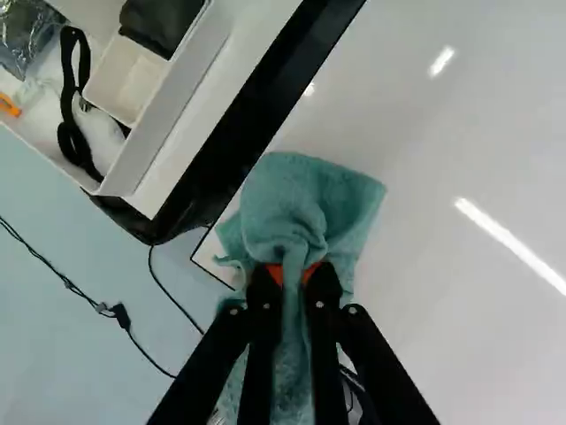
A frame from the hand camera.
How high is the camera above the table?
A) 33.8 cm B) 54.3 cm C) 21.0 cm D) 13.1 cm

C

